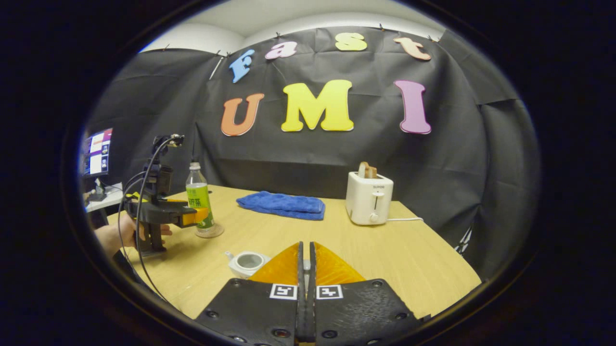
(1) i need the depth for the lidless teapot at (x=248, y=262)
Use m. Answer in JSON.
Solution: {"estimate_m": 0.210}
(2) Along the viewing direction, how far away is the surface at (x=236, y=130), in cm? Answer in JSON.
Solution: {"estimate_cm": 81.7}
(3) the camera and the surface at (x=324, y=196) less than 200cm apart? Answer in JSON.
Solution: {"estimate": true}
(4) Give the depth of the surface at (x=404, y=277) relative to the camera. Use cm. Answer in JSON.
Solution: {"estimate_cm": 19.0}
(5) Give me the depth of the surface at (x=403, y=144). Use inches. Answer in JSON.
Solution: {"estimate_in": 22.4}
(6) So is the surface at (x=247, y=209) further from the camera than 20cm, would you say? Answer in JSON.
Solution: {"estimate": true}
